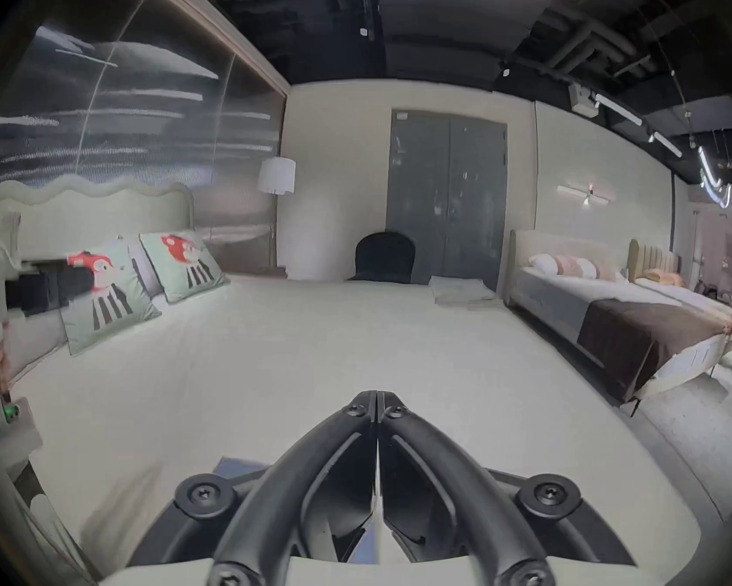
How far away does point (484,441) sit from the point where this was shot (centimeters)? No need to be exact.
33 centimeters
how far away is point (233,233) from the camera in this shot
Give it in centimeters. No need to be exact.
207 centimeters
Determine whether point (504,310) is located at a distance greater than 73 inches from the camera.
No
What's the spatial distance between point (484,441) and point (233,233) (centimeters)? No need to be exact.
240 centimeters
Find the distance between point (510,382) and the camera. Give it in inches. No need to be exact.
19 inches
